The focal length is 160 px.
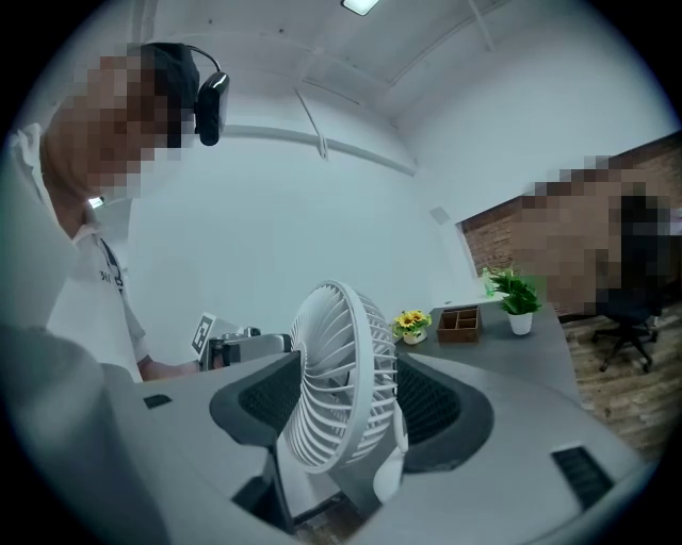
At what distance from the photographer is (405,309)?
1.041 m

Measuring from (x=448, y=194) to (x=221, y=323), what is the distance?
2.308 meters

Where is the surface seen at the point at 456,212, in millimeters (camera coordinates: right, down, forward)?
(1371, -760, 1610)

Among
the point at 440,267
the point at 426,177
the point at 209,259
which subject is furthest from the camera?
the point at 426,177

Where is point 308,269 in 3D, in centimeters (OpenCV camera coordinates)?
(-15.1, -2.8, 73.2)

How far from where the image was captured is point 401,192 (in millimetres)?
1430

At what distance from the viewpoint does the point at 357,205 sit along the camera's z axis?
101.6 centimetres

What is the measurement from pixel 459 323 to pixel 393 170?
5.163ft

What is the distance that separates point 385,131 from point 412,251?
1.671 meters

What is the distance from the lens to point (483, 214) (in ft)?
4.838

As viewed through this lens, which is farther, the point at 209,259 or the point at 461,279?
the point at 461,279

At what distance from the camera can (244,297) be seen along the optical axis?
56.2 centimetres

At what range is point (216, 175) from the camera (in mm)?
572

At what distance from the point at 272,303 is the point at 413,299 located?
0.955 metres

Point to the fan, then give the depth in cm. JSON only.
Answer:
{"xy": [336, 394], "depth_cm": 9.7}

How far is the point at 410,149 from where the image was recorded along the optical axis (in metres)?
1.790

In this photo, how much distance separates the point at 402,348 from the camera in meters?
0.813

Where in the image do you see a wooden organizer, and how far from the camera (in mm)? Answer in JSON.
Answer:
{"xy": [461, 323], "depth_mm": 662}

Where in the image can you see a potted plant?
[520, 292]

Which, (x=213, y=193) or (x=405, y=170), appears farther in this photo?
(x=405, y=170)
